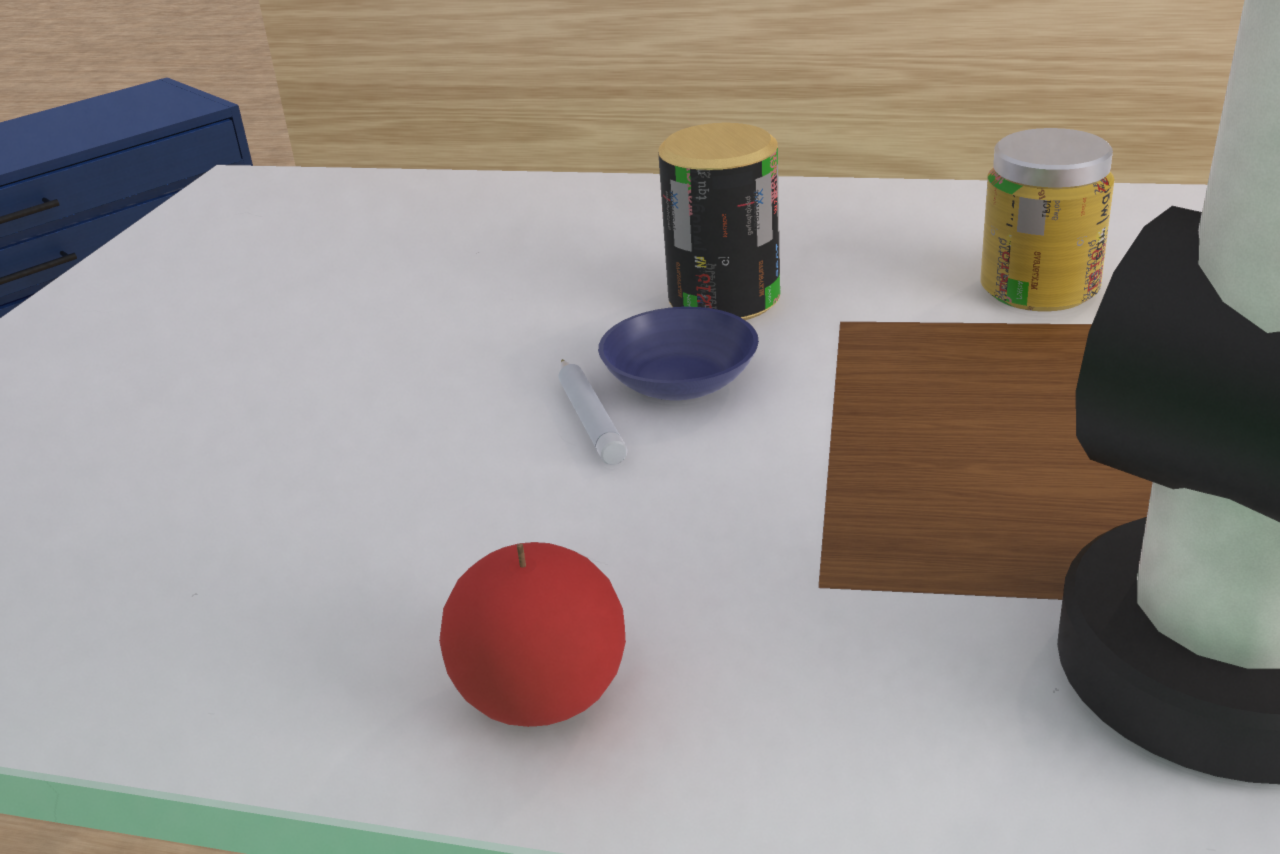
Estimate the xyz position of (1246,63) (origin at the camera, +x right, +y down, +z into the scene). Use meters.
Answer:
(0.192, -0.115, 0.409)

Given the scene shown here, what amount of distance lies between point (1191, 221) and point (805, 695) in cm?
23.8

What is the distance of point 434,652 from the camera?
58.0 centimetres

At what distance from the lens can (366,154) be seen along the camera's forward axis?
4.248 ft

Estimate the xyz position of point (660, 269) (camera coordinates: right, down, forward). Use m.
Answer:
(0.014, -0.110, 0.907)

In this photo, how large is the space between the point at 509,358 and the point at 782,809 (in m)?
0.40

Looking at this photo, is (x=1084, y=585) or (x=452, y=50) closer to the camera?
(x=1084, y=585)

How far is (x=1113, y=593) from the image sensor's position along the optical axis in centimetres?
52.7

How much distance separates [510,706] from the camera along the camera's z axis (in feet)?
1.65

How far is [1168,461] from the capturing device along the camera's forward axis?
0.46 meters

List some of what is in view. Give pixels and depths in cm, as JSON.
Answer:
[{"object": "can", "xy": [721, 218], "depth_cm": 78.8}, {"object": "jar", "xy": [1047, 218], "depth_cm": 77.4}]

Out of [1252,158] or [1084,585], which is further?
[1084,585]

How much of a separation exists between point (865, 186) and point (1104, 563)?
0.53m

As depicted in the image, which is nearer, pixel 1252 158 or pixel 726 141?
pixel 1252 158

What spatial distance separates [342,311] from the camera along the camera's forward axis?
2.909ft

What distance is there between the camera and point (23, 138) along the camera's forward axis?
2146 millimetres

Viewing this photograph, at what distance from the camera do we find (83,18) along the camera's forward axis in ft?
16.27

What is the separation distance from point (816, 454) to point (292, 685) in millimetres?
294
